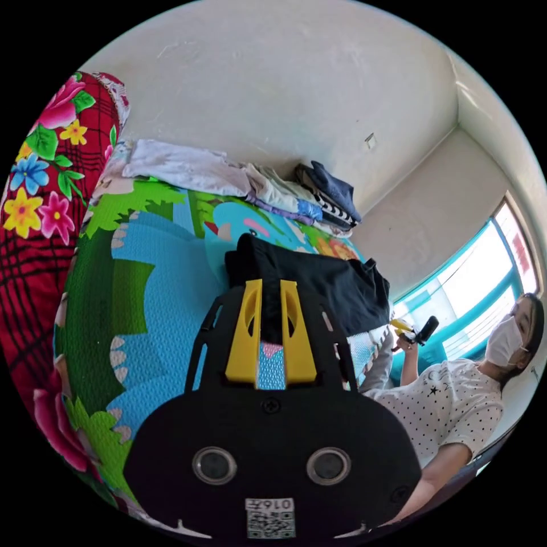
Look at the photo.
Question: quick q: the spot at (191, 195) farther from cam than the spot at (310, 186)?
(1) No
(2) Yes
Answer: 1

Question: Which is nearer to the camera, would you say: the spot at (416, 261) or the spot at (363, 280)?
(1) the spot at (416, 261)
(2) the spot at (363, 280)
Answer: 2

Question: Identify the one closer to the camera: the spot at (399, 235) or the spot at (174, 366).
(1) the spot at (174, 366)
(2) the spot at (399, 235)
Answer: 1

Question: What's the camera depth reading for the spot at (379, 249)?
(1) 21 cm
(2) 84 cm
(3) 168 cm
(4) 42 cm
Answer: 3

